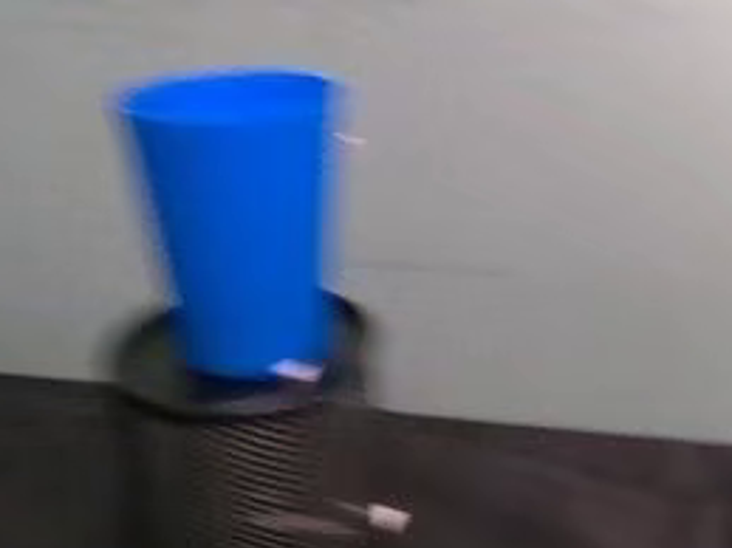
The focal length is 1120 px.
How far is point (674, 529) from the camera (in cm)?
41.1
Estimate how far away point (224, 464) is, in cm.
31.4
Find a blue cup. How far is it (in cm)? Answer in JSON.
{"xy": [235, 165], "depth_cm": 29.5}
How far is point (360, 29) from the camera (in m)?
0.706
